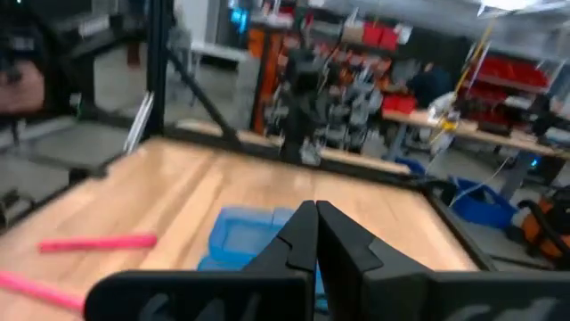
Q: Is the spot at [64, 192] in front of the spot at [86, 290], as seen from the camera? Reply YES or NO.
A: NO.
Q: Compute the depth of the spot at [468, 195] in camera coordinates. Tell me briefly.
A: Around 7.8 ft.
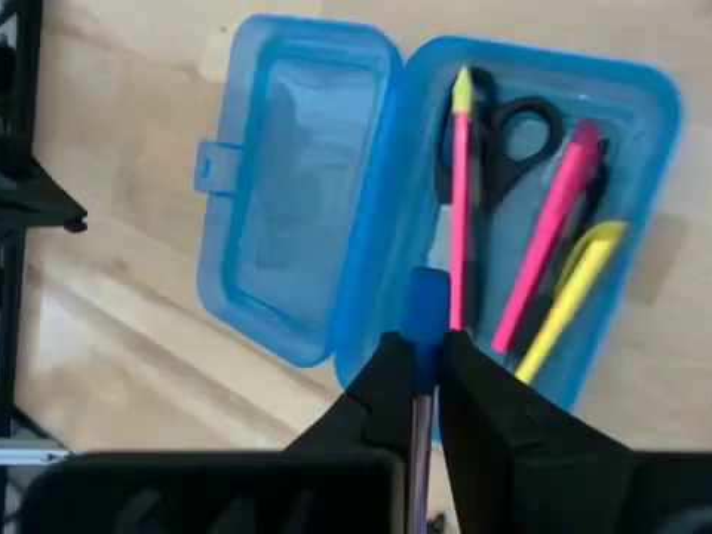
Q: Is the spot at [380, 34] in front of the spot at [31, 100], as seen from the camera? Reply YES or NO.
A: YES.
Q: Compute the depth of the spot at [126, 198] in camera coordinates. Tell me briefly.
A: Around 1.4 ft.
